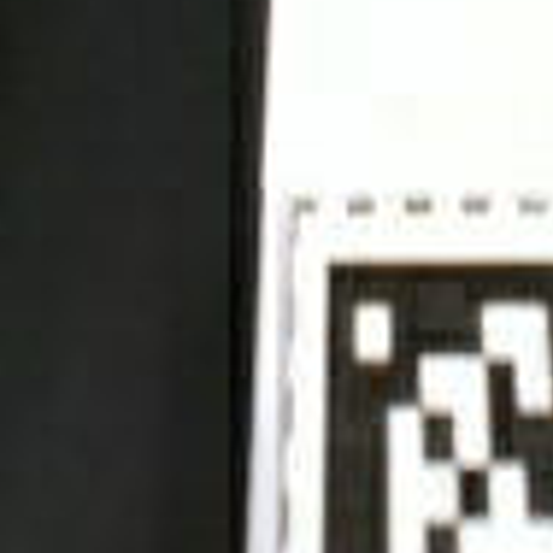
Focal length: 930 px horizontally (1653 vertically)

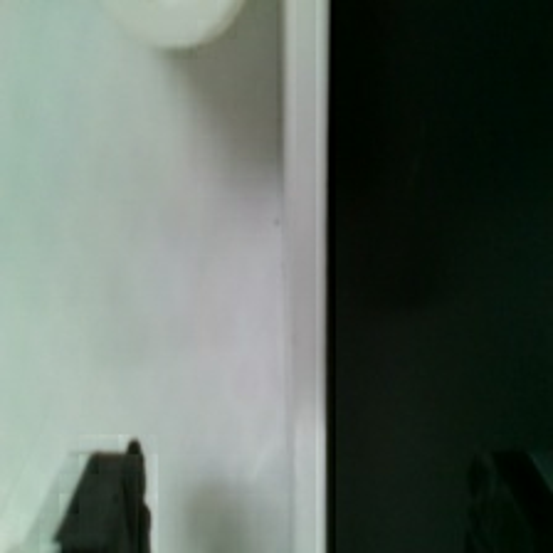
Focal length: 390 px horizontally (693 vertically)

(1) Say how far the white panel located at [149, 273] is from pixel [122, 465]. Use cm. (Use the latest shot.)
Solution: From the white panel located at [149, 273] to pixel [122, 465] it is 3.1 cm.
